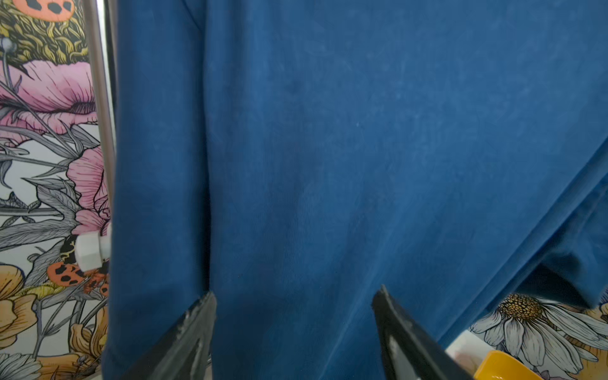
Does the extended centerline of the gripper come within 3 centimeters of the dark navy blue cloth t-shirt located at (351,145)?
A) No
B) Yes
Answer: A
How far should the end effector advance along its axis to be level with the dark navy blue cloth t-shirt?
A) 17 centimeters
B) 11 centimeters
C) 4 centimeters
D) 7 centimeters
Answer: C
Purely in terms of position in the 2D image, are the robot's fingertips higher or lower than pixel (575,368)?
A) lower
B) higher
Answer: B
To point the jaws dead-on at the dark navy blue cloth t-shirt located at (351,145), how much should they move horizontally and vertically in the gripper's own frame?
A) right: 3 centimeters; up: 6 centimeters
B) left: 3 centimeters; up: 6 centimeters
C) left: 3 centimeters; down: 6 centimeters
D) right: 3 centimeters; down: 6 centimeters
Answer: A
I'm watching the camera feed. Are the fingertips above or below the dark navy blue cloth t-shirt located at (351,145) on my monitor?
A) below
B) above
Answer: A
